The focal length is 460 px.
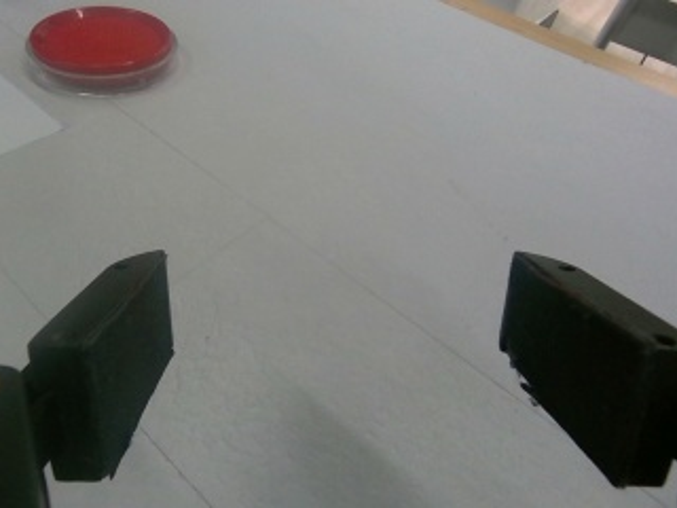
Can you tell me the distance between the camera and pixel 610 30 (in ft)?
4.637

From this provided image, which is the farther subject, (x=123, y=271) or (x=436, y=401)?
(x=436, y=401)

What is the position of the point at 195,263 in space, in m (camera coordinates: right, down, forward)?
(-0.055, 0.004, 0.173)

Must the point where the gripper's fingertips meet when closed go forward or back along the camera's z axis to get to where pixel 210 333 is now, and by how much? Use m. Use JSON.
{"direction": "forward", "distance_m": 0.042}

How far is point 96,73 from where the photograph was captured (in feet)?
0.731

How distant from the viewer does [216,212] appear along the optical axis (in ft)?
0.632

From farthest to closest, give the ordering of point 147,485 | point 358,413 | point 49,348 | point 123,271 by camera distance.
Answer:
point 358,413, point 147,485, point 123,271, point 49,348

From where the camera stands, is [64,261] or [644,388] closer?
[644,388]

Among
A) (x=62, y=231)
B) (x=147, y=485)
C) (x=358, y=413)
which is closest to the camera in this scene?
(x=147, y=485)

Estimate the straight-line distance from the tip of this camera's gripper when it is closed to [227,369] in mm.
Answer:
58

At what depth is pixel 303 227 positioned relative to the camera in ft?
0.642

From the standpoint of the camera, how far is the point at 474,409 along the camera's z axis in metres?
0.157

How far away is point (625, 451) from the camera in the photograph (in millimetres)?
71

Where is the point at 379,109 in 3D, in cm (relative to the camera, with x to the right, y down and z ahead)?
(2.3, -8.4, 26.8)

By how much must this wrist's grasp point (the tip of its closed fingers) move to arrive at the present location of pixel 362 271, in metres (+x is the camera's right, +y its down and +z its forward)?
(0.011, 0.001, 0.074)

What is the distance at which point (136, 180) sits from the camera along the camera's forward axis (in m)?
0.195

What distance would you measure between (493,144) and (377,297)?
5.33 inches

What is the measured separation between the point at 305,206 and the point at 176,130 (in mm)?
80

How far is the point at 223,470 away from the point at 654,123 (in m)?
0.338

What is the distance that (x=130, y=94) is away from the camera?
0.236 m

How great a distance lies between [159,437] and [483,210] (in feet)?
0.560

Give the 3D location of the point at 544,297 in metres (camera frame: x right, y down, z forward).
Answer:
(0.037, 0.008, 0.088)

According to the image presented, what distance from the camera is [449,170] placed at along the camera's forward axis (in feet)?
0.792

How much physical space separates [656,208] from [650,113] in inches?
4.28

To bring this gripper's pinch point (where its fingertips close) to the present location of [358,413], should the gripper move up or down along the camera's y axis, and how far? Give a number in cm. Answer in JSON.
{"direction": "down", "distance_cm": 4.4}

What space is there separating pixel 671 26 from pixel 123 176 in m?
1.655
